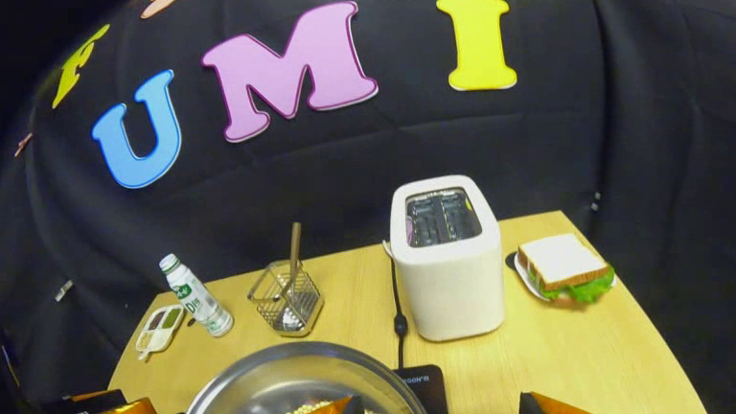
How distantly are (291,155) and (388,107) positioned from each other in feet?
0.828

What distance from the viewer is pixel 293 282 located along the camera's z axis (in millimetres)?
477

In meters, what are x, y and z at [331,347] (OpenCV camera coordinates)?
(-0.040, 0.145, 0.262)

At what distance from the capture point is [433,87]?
2.145ft

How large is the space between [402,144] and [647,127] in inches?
25.44

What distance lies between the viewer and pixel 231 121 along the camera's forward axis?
0.679m

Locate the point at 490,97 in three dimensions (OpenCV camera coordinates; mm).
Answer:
(267, -310, 658)

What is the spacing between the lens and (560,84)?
63.0 cm

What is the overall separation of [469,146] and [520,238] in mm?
304

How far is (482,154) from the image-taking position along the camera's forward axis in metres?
0.720

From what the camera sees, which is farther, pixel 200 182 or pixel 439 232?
pixel 200 182

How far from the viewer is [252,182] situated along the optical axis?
0.749 meters

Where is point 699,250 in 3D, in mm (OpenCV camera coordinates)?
(815, 64, 434)

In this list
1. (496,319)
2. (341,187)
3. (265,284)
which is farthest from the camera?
(341,187)

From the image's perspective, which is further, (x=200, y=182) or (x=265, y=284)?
(x=200, y=182)

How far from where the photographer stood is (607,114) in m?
0.659

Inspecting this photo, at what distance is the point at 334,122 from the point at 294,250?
1.158 feet

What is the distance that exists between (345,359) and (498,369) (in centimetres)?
19.4

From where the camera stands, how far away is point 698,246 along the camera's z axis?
0.437m

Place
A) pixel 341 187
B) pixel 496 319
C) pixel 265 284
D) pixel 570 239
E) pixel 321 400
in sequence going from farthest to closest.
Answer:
pixel 341 187
pixel 265 284
pixel 570 239
pixel 496 319
pixel 321 400

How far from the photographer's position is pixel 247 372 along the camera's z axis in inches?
10.78

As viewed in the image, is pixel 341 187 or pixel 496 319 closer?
pixel 496 319

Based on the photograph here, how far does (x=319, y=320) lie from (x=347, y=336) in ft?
0.252
